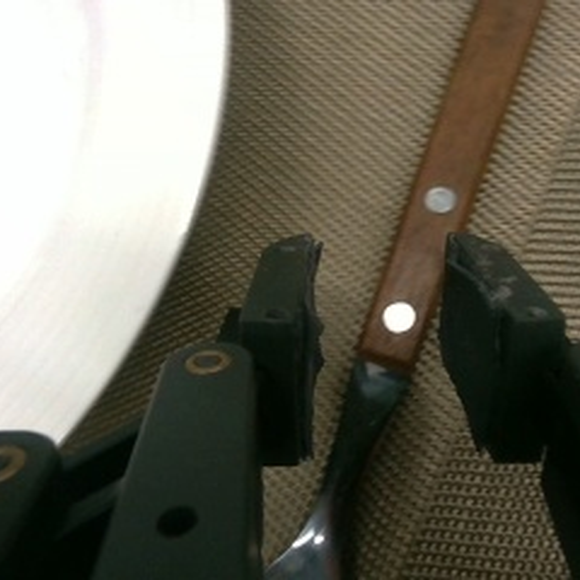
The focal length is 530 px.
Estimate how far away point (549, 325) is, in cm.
7.2
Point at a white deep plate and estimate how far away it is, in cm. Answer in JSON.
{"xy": [25, 109], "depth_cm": 13.1}
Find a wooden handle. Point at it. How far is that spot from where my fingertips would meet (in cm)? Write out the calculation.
Where the fingertips would meet: pixel (384, 320), depth ≈ 11.2 cm
Wooden handle: pixel (477, 107), depth ≈ 11.8 cm
Forward = object depth - fingertip depth = 11.8 - 11.2 = 0.6 cm
Right of the fingertips ≈ 2.2 cm
Down from the fingertips ≈ -4.8 cm
Straight-line distance = sqrt(forward^2 + right^2 + down^2) = sqrt(0.6^2 + 2.2^2 + (-4.8)^2) = 5.3 cm
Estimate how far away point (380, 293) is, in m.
0.114
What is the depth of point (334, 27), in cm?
13.7
